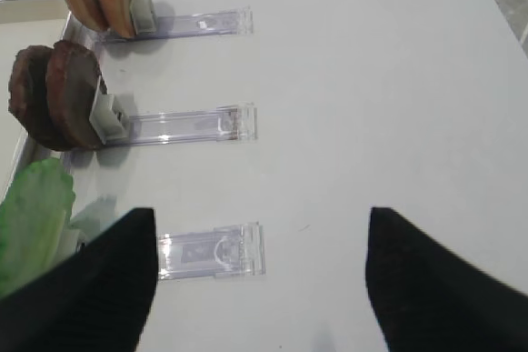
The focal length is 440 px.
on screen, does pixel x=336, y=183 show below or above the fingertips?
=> above
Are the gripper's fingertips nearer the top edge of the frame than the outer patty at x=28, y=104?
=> no
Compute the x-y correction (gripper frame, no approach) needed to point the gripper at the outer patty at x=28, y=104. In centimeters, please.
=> 17.5 cm to the left and 2.8 cm down
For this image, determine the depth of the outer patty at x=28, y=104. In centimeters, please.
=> 33.8 cm
